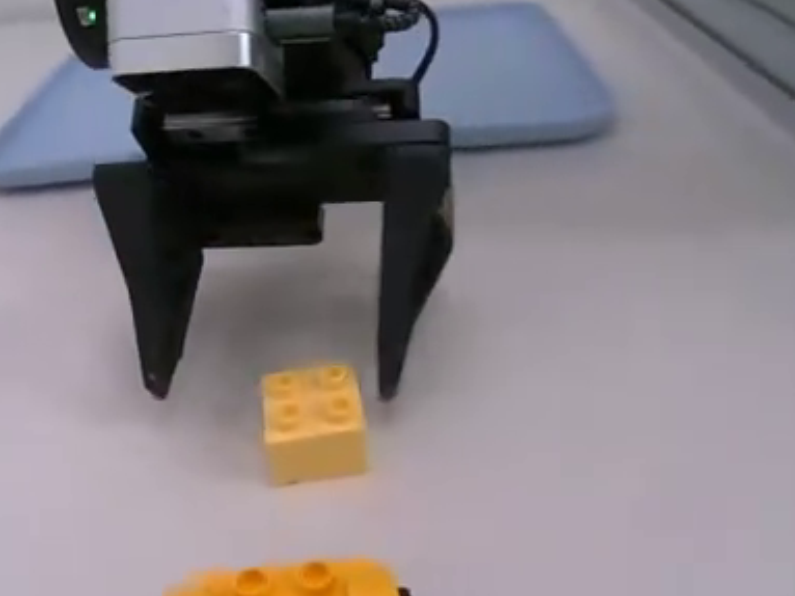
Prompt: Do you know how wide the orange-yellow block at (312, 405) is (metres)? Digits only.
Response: 0.032

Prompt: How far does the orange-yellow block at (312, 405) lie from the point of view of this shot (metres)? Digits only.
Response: 0.260

